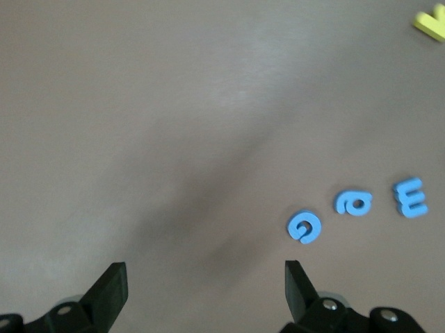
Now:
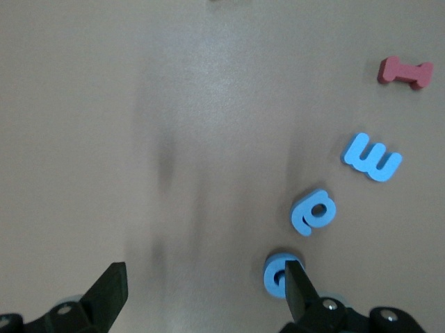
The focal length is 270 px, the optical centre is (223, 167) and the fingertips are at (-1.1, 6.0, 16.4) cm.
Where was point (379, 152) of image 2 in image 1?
[419, 199]
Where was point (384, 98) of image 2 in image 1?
out of view
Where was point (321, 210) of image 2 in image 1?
[359, 205]
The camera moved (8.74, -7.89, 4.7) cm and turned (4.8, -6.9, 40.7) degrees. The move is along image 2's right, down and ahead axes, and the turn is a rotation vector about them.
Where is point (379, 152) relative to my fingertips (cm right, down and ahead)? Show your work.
In image 1: (419, 199)
Lens distortion: small
Corrected for the turn = (419, 199) rotated by (-4.8, 6.9, -40.7) degrees = (447, 64)
Disparity in y = 64 - 152 = -88 px
Pixels from centre = 64 - 167 = -103 px
Depth = (focal length × move down - pixels from centre × move ahead) / disparity = (270 × (-7.89) - (-103) × 4.7) / (-88) = (-2130.3 - (-484.1)) / (-88) = -1646.2 / (-88) = 18.7 cm
Right of the camera = (x - centre x) × depth / focal length = (379 - 223) × 18.7 / 270 = 10.8 cm
Down from the camera = (y - centre y) × depth / focal length = (152 - 167) × 18.7 / 270 = -1.0 cm
From the fingertips = (right, down, depth) - fingertips = (10.8, -1.0, 18.7) - (-1.1, 6.0, 16.4) = (11.9, -7.0, 2.3) cm
If I closed now, would that point be between the fingertips? no
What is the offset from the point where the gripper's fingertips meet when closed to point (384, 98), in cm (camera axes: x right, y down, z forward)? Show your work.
In image 1: out of view, so can't triangulate
Depth by eye ≈ 18.9 cm
Right of the camera = (x - centre x) × depth / focal length = (384 - 223) × 18.9 / 270 = 11.3 cm
Down from the camera = (y - centre y) × depth / focal length = (98 - 167) × 18.9 / 270 = -4.8 cm
From the fingertips = (right, down, depth) - fingertips = (11.3, -4.8, 18.9) - (-1.1, 6.0, 16.4) = (12.4, -10.8, 2.5) cm
If I closed now, would that point be between the fingertips? no
